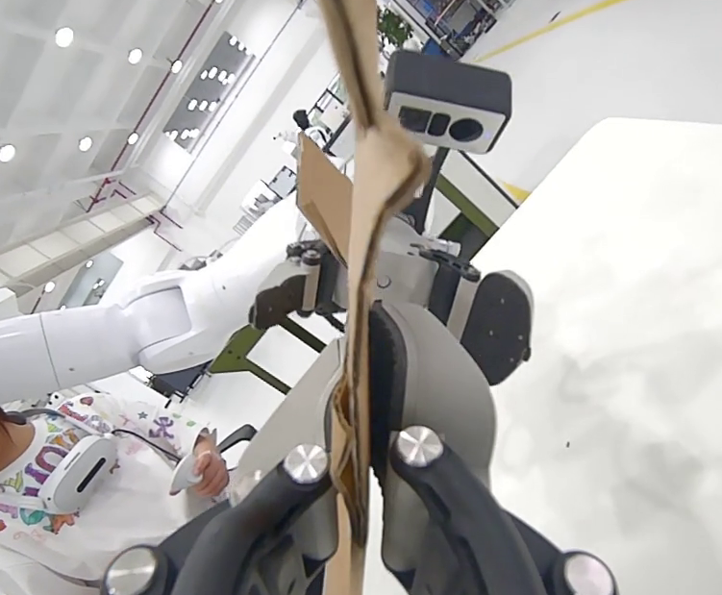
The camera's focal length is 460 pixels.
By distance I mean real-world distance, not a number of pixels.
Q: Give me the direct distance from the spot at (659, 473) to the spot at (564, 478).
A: ~0.07 m
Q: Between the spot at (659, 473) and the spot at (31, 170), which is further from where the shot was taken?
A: the spot at (31, 170)
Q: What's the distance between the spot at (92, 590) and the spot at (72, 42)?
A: ~5.67 m
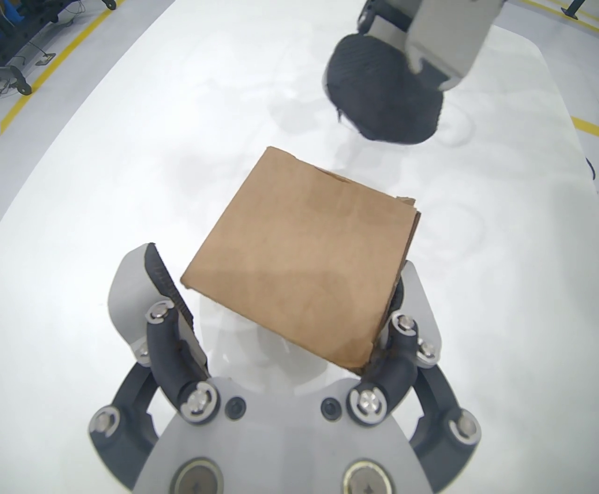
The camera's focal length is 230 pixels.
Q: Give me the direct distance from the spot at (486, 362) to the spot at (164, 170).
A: ~0.31 m
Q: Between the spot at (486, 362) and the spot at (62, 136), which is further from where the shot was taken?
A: the spot at (62, 136)
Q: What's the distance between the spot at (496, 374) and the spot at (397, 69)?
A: ~0.21 m
